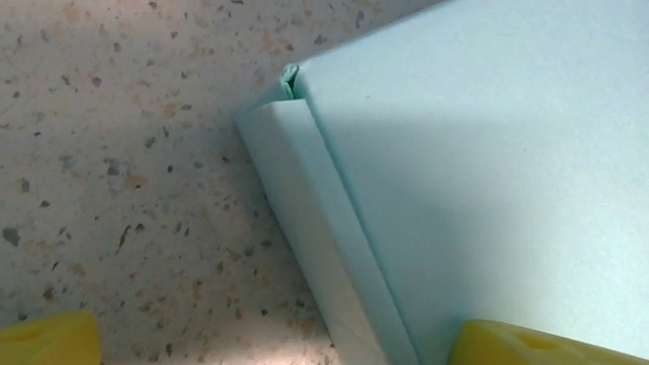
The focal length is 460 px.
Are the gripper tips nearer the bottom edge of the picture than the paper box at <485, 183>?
Yes.
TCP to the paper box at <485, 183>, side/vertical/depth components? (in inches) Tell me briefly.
1.6 inches right, 1.1 inches up and 0.6 inches forward.
